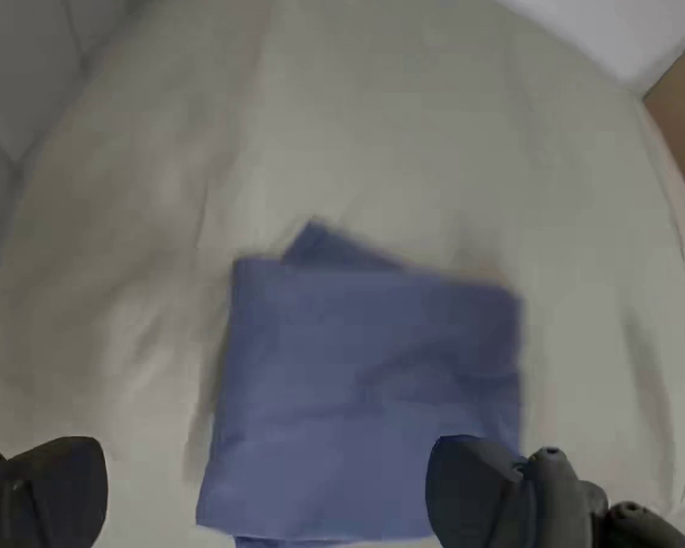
From where the picture was taken, the spot at [519, 62] is about 54.3 cm away.
In terms of distance to the camera, between the spot at [80, 290] and the spot at [533, 307] the larger belongs to the spot at [533, 307].
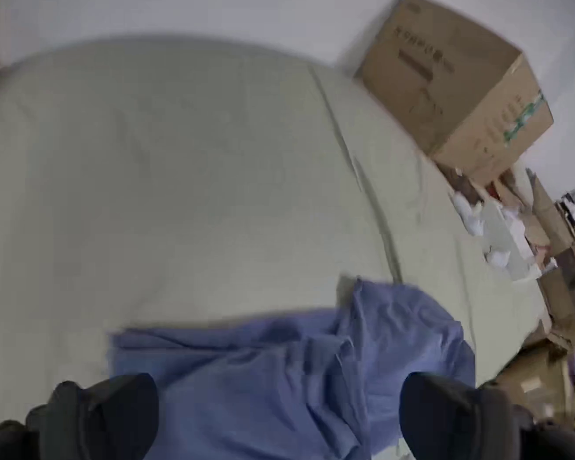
From where the picture was taken, the spot at [248, 249] is about 26.8 cm away.
In terms of distance to the camera, between the spot at [176, 338] and the spot at [207, 309] the larger belongs to the spot at [207, 309].
